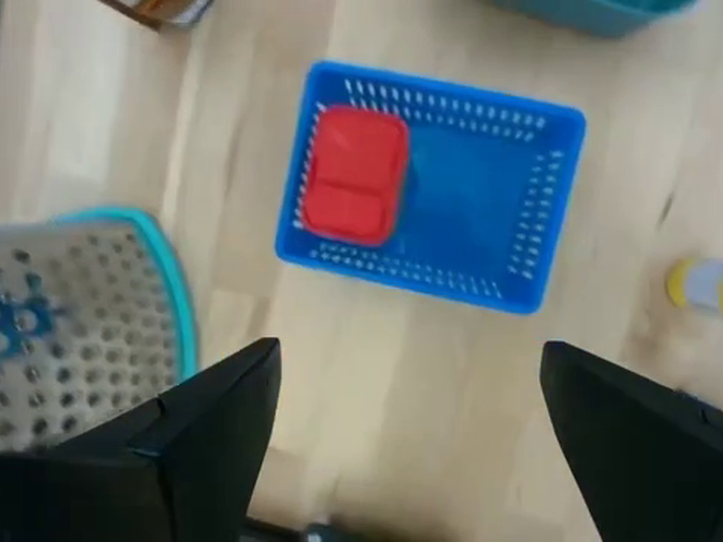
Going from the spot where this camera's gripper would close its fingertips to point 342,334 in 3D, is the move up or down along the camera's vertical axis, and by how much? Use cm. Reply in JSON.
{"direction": "down", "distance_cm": 2.5}

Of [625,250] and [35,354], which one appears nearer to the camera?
[35,354]

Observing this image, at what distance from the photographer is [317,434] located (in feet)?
1.148

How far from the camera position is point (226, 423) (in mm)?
76

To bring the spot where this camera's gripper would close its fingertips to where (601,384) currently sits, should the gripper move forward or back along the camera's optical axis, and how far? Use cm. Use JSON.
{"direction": "back", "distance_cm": 2.7}

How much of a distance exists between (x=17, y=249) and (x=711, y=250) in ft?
1.312

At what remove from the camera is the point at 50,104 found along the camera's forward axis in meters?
0.351

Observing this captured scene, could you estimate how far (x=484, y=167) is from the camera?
0.317 meters

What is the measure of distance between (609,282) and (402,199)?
0.478ft

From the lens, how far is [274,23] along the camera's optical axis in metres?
0.328

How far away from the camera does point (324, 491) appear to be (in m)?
0.353

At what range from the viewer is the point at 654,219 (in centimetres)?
31.0

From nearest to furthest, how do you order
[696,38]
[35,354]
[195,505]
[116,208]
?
[195,505]
[35,354]
[696,38]
[116,208]

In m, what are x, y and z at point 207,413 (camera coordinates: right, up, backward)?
(-0.022, -0.020, -0.070)

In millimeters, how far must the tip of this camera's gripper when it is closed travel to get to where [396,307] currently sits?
226

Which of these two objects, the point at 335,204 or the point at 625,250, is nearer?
the point at 335,204

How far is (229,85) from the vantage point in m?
0.335

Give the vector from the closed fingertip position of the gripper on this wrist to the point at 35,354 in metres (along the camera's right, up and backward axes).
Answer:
(-0.166, -0.020, -0.121)

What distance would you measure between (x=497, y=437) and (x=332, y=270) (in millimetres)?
170

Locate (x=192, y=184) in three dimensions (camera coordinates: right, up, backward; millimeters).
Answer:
(-120, 61, -344)

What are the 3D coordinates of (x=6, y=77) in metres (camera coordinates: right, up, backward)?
(-0.258, 0.140, -0.353)

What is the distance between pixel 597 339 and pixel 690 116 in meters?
0.152

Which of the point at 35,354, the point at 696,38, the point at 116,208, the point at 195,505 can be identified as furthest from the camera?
the point at 116,208

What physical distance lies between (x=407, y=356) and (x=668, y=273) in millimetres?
178

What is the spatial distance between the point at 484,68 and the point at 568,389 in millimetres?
273

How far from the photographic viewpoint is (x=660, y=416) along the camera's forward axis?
0.069m

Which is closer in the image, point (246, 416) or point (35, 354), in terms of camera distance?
point (246, 416)
